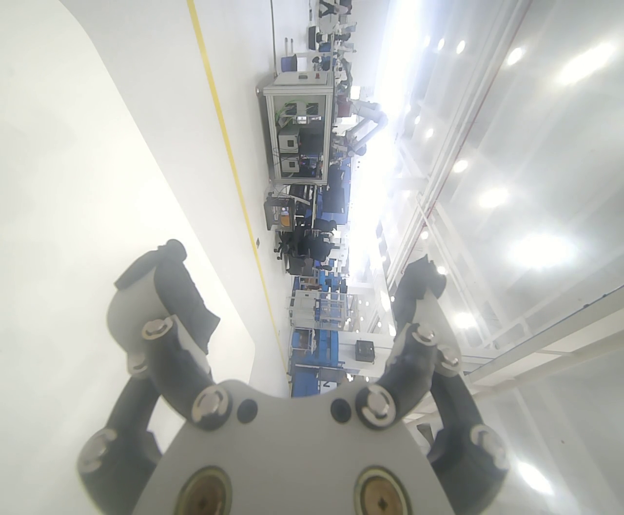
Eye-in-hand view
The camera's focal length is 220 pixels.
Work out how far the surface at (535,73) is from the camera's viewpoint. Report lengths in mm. 3573
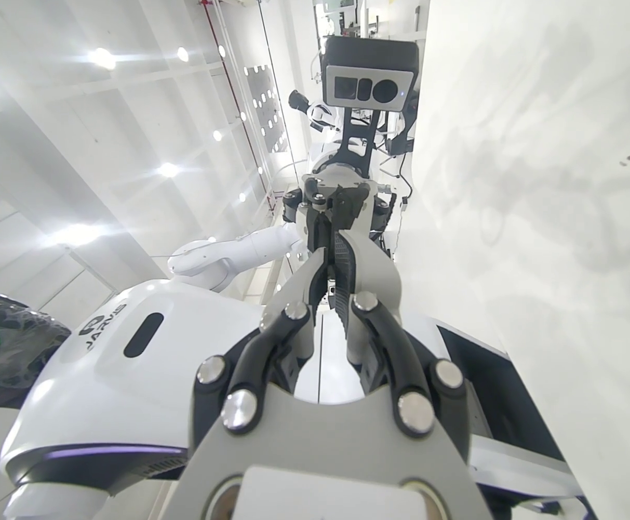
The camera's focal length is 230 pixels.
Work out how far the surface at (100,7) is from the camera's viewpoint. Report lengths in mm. 3527
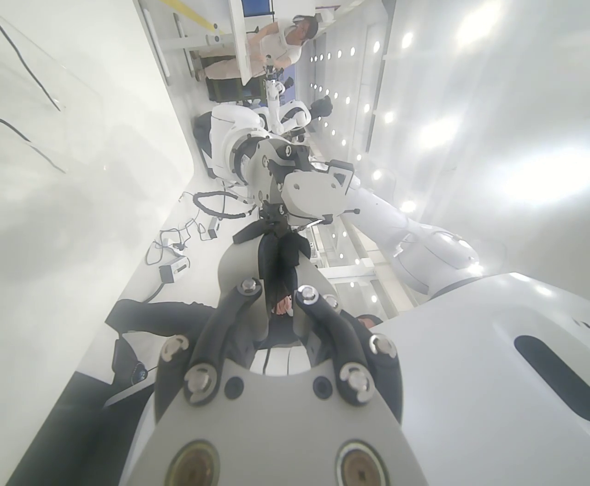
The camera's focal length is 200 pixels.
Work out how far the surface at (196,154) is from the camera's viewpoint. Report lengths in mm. 2200
